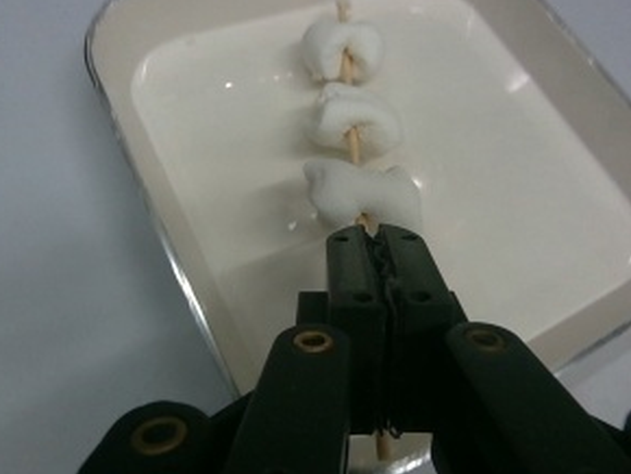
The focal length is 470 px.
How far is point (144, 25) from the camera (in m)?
0.14
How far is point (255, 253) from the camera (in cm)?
13.1
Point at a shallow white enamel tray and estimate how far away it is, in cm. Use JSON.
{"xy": [568, 233], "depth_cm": 15.0}
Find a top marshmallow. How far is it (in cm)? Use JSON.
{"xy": [331, 38], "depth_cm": 14.9}
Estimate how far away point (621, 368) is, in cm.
13.6
